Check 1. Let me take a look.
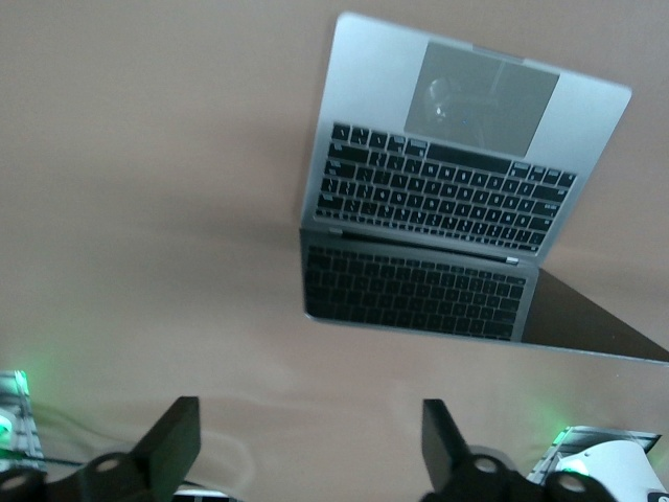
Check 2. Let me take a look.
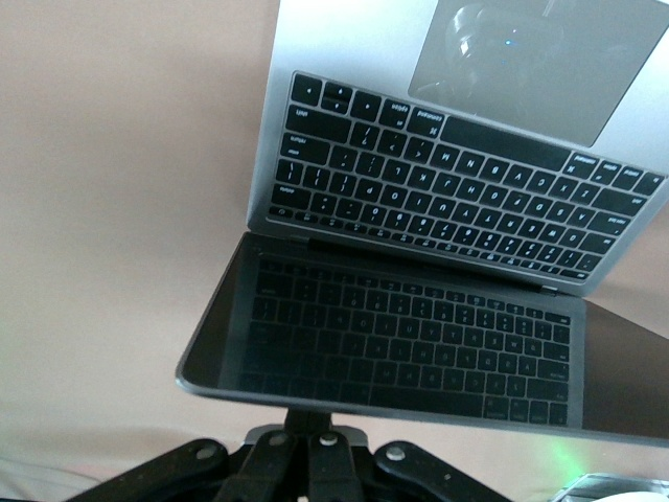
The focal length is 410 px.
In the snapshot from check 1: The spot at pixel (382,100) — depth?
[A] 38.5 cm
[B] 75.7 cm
[A]
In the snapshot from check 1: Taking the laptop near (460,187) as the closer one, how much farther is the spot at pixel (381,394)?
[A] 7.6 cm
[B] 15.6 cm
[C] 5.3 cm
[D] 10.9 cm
[B]
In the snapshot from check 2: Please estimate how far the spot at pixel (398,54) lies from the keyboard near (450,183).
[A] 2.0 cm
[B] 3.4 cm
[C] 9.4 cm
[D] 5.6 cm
[C]
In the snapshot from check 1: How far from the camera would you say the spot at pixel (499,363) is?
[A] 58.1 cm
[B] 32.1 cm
[A]
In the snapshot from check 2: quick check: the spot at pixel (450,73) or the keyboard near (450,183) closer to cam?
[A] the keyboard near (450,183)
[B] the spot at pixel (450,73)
[B]
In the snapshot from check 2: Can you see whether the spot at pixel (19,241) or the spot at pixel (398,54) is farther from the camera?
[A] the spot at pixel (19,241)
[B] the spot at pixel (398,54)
[A]
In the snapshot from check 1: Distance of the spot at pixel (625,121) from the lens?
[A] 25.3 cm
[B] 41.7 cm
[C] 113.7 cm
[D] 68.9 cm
[B]
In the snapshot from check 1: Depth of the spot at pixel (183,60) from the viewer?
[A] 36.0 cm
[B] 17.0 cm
[A]
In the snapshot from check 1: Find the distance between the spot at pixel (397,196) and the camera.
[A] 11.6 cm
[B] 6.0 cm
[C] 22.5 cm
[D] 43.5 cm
[D]
